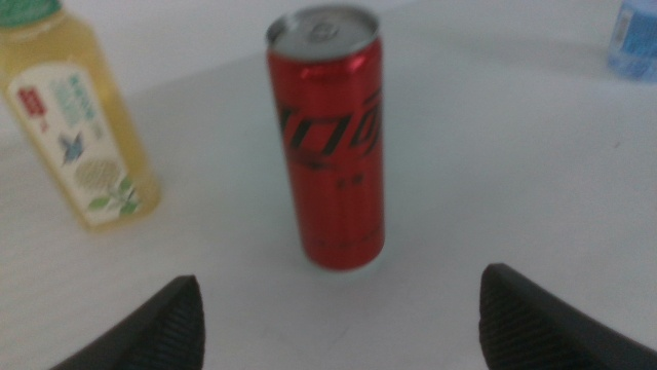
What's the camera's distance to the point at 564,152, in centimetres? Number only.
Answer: 36.0
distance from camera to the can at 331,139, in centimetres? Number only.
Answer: 22.1
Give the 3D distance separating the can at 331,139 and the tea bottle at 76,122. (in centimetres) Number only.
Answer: 16.7
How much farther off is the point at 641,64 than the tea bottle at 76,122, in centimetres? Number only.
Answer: 12.3
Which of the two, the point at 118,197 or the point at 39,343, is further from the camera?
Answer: point at 118,197
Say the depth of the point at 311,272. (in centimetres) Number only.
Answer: 29.6
